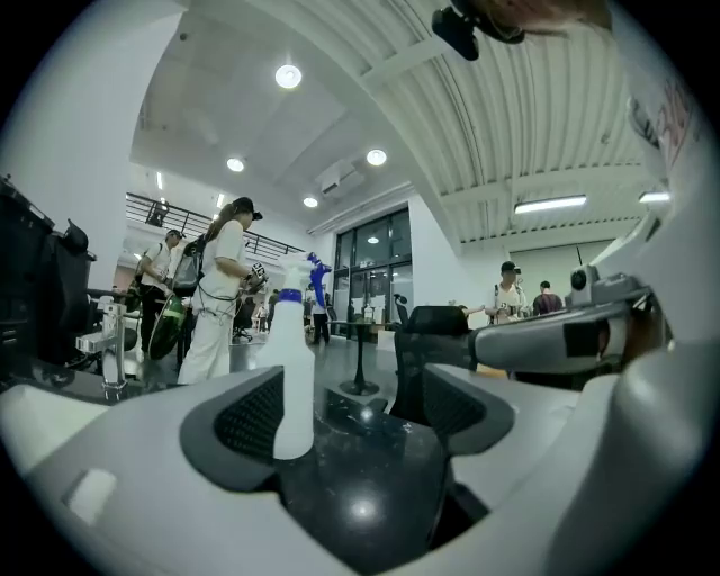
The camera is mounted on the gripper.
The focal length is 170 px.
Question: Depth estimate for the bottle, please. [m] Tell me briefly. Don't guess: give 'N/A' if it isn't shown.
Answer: Close to 0.18 metres.

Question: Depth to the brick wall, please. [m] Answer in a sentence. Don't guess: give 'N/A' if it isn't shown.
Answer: N/A

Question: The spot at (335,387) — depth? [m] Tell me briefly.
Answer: Roughly 1.72 metres.

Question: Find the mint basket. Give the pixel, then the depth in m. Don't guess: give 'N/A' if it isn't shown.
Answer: N/A

